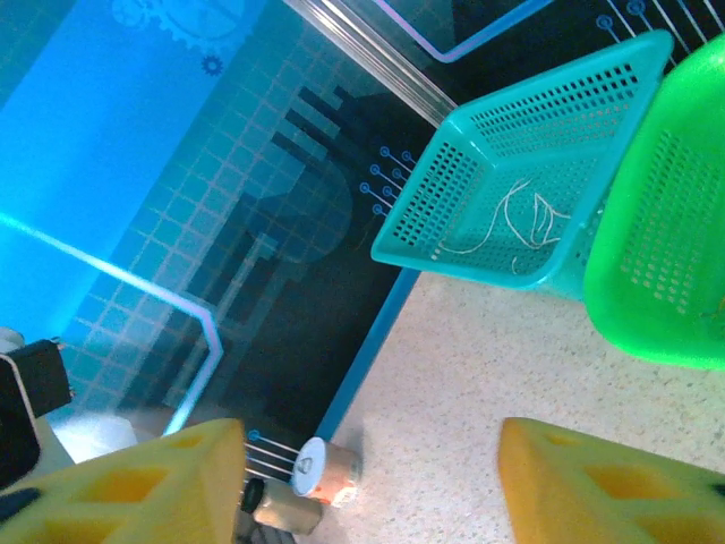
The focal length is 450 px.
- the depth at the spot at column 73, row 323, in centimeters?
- 60 cm.
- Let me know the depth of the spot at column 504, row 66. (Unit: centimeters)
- 63 cm.
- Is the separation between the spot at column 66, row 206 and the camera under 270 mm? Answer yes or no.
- No.
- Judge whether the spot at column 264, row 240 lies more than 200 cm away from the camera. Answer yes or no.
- No.
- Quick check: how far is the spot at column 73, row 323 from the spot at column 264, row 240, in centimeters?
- 29 cm.
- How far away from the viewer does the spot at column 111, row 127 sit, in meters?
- 0.60 m.
